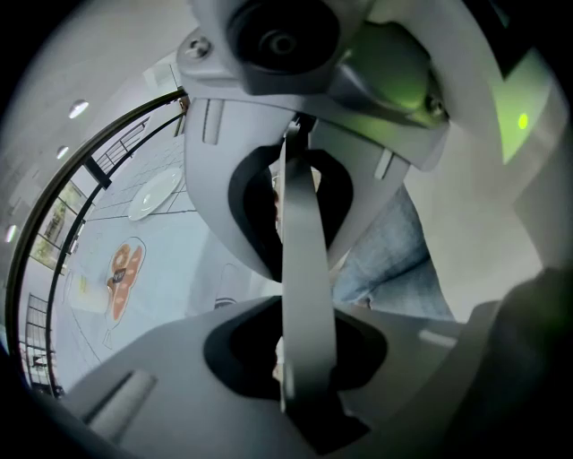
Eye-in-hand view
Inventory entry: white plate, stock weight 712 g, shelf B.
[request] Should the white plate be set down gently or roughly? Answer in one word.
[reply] Gently
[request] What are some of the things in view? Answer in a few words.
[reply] Gripper, white plate, table, railing, jeans
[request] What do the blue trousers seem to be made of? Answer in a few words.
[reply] Denim
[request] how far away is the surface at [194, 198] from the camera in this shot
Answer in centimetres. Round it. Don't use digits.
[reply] Seven centimetres.
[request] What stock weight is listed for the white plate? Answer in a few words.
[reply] 712 g
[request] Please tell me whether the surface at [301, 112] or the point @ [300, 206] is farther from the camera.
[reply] The point @ [300, 206].
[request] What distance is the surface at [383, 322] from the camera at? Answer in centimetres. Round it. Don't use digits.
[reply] Four centimetres.
